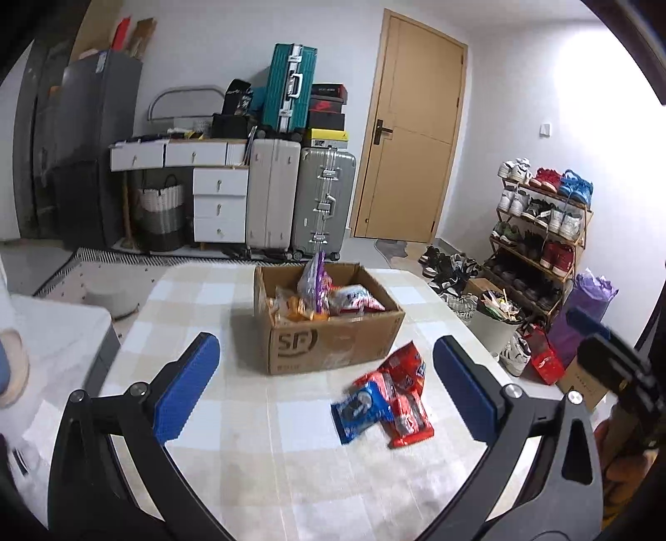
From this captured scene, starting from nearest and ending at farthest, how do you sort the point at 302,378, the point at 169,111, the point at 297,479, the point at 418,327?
the point at 297,479, the point at 302,378, the point at 418,327, the point at 169,111

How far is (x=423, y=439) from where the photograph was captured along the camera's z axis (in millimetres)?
348

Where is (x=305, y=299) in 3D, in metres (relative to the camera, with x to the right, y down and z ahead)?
(-0.044, 0.074, 0.507)

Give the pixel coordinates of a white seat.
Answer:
[53,333]

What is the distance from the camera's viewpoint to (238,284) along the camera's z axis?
2.349ft

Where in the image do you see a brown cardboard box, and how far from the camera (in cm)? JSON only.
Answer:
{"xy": [328, 333], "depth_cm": 45.1}

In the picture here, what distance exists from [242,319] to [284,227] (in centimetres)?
155.8

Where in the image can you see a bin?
(498, 316)

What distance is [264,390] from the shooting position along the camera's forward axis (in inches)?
16.46

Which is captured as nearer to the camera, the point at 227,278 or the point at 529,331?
the point at 227,278

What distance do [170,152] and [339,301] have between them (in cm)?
178.6

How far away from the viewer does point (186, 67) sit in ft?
5.188

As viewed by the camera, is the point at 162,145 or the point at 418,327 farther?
the point at 162,145

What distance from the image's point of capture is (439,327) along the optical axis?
0.665 m

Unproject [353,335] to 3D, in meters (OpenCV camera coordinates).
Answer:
(0.049, 0.139, 0.471)

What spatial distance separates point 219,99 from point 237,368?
2.303 meters

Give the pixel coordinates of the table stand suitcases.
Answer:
[299, 200]

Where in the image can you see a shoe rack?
(541, 225)

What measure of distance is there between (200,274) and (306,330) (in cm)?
47.1

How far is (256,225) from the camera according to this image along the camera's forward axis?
2.010m

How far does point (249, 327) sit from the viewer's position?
1.843ft

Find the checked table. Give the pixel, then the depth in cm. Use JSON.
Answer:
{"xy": [257, 450], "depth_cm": 30.7}

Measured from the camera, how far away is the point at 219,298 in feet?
2.090
